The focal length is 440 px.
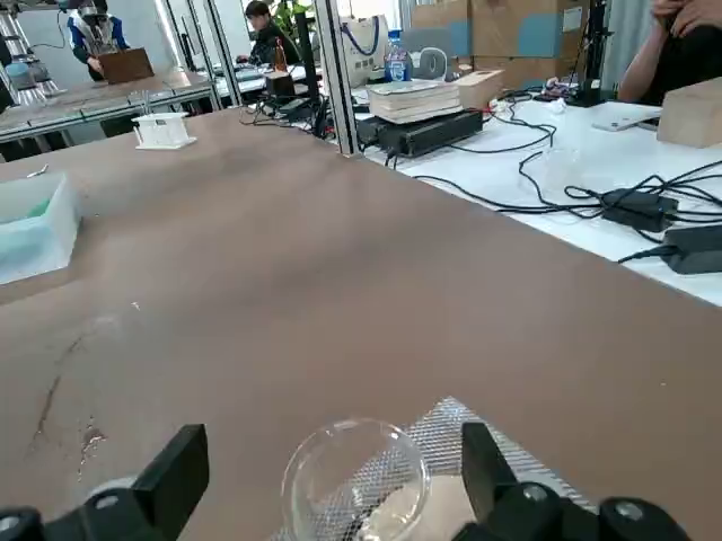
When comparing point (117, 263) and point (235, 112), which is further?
point (235, 112)

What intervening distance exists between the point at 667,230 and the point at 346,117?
0.722m

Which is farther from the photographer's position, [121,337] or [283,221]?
[283,221]

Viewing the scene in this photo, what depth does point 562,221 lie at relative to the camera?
654mm

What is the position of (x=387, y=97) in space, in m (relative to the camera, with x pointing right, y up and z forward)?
(0.059, 0.415, 1.032)

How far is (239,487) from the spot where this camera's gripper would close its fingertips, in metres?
0.246

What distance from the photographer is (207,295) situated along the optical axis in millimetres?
616

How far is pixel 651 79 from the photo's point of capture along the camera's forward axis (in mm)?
1325

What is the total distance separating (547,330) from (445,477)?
202mm

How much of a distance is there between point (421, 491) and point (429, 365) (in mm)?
136

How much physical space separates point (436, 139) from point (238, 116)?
1.092 m

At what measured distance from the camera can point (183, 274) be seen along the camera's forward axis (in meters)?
0.683

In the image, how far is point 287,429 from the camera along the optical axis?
39.3 cm

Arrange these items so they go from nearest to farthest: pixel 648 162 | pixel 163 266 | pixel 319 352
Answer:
pixel 319 352
pixel 163 266
pixel 648 162

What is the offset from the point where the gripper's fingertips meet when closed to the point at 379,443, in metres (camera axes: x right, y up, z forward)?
(0.023, -0.090, 0.212)

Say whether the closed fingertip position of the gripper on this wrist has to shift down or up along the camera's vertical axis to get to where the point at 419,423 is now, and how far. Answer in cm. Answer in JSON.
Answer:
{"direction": "down", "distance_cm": 7.6}

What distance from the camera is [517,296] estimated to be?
50.8 cm

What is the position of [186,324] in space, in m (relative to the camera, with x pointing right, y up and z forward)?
(-0.228, -0.067, 0.565)

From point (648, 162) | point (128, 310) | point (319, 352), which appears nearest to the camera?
point (319, 352)

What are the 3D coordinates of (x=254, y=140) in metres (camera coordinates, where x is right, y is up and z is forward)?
(-0.345, 0.422, 1.391)

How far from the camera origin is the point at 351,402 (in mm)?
409

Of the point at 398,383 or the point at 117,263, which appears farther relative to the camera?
the point at 117,263

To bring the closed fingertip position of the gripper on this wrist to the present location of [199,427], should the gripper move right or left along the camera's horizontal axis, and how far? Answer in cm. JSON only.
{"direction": "left", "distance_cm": 4.2}

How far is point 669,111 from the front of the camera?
84.0 centimetres

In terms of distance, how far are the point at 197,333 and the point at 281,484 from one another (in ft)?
0.848

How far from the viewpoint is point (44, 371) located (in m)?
0.523

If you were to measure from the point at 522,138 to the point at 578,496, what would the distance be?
0.878 metres
